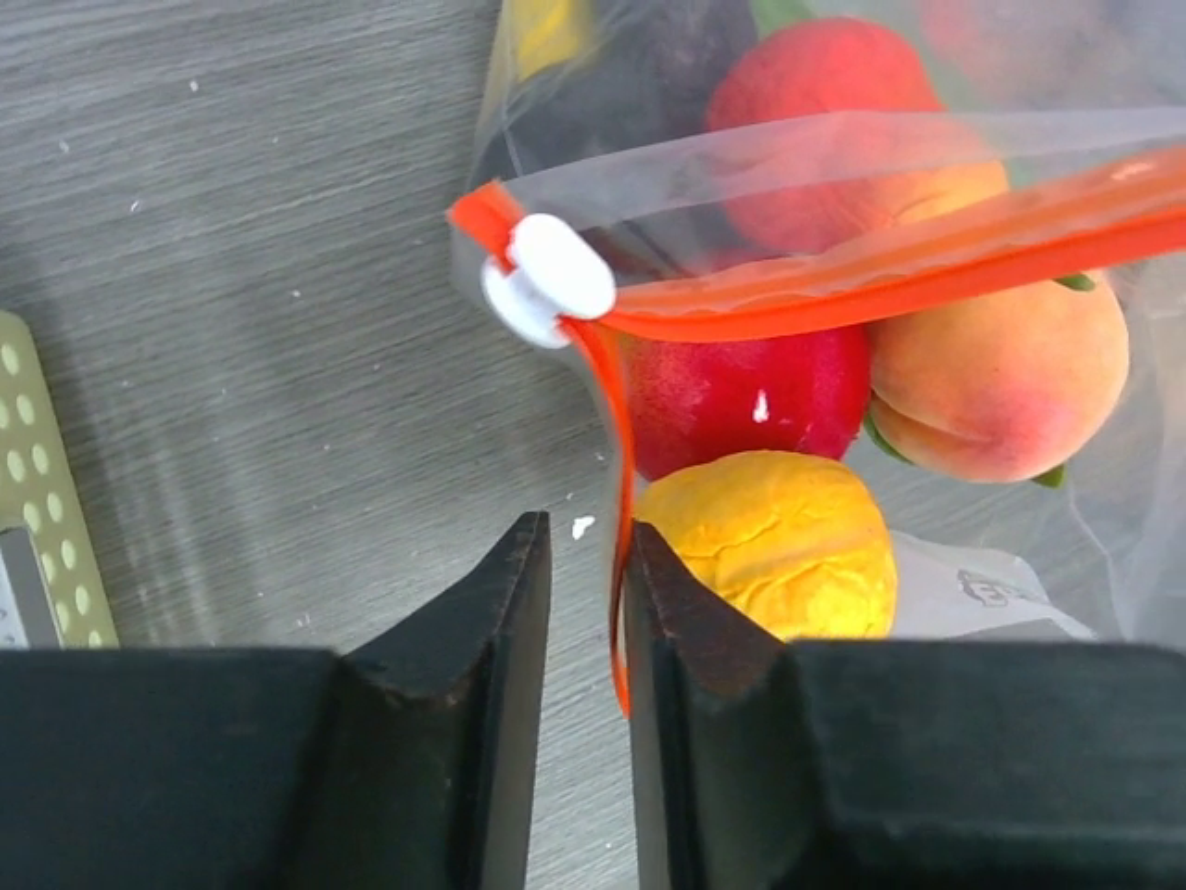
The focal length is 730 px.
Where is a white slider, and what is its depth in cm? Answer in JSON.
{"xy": [558, 279], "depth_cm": 9.2}
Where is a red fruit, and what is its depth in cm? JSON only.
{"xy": [818, 65], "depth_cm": 17.2}
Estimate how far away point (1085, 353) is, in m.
0.183
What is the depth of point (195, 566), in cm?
24.7
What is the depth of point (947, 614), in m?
0.183
